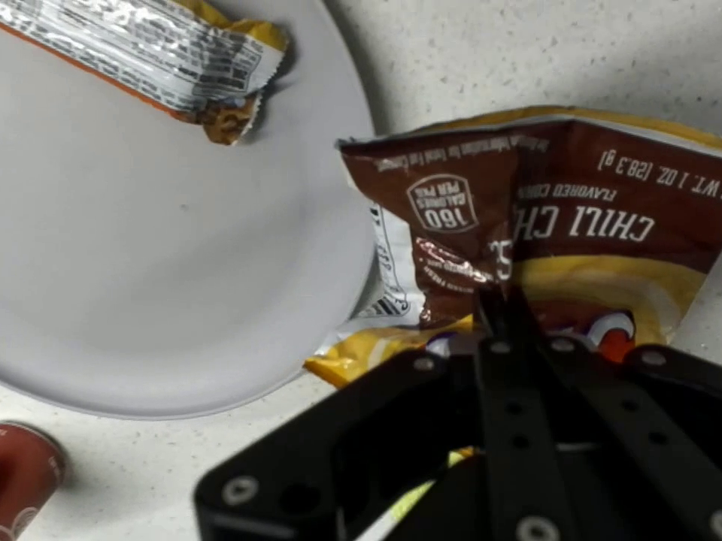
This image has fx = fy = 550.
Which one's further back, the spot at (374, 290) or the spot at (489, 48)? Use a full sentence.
Between the spot at (489, 48) and the spot at (374, 290), the one that lies farther from the camera is the spot at (374, 290).
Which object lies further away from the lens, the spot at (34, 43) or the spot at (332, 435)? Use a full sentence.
Depth comparison of the spot at (34, 43) and the spot at (332, 435): the farther is the spot at (34, 43).
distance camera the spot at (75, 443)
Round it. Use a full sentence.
The spot at (75, 443) has a depth from the camera of 35 cm.
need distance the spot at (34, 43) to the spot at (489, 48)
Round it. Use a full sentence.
From the spot at (34, 43) to the spot at (489, 48) it is 17 cm.
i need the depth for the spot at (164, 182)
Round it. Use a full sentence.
The camera sees the spot at (164, 182) at a depth of 25 cm.
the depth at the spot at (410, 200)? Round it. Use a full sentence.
The spot at (410, 200) is at a depth of 15 cm.
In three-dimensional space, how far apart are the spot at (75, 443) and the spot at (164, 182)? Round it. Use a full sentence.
Between the spot at (75, 443) and the spot at (164, 182), the distance is 19 cm.
